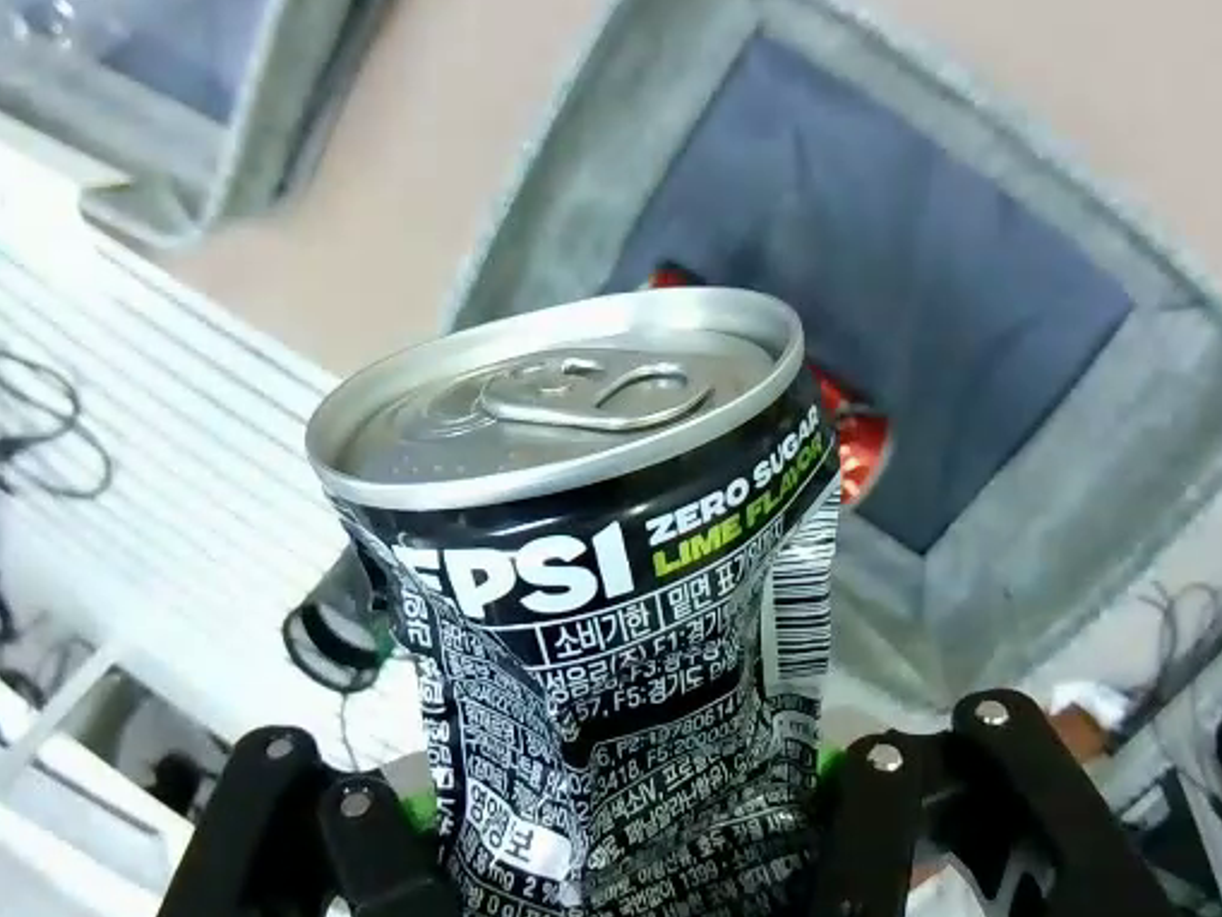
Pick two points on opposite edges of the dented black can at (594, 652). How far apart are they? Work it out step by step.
Real size ~ 5.5 cm
Edge pixels: (421, 709), (825, 578)
Size in pixels = sqrt((825 - 421)**2 + (709 - 578)**2) = 425 px
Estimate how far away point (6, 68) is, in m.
0.37
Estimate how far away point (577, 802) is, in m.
0.10
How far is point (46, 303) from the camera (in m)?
0.62
